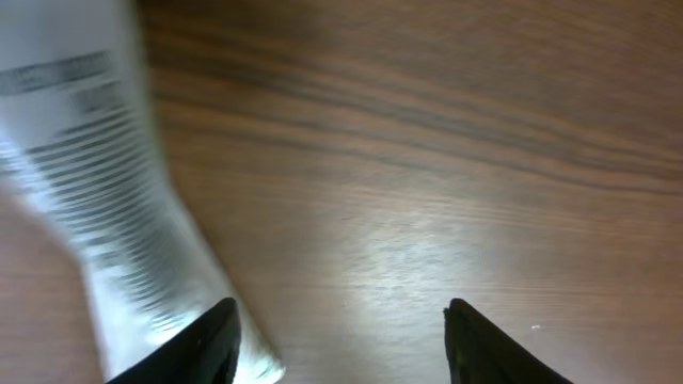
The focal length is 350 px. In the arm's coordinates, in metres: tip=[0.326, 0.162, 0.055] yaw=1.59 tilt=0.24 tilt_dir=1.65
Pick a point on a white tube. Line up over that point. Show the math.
White tube: pixel (81, 161)
Where the gripper would land: (304, 214)
Gap right in the picture ≈ -0.070 m
Gap up in the picture ≈ 0.035 m
Picture right, in the arm's axes = (cos(yaw), sin(yaw)) = (cos(1.59), sin(1.59)) = (-0.019, 1.000)
Picture up, in the arm's axes = (-sin(yaw), cos(yaw)) = (-1.000, -0.019)
Move = gap right · picture right + gap up · picture up = -0.070 · (-0.019, 1.000) + 0.035 · (-1.000, -0.019) = (-0.034, -0.071) m
New position = tip + move = (0.326, 0.162) + (-0.034, -0.071) = (0.292, 0.091) m
Distance to move = √((-0.034)² + (-0.071)²) = 0.079 m
Lined up to begin with (within 0.02 m)? 0.079 ≥ 0.02, so no
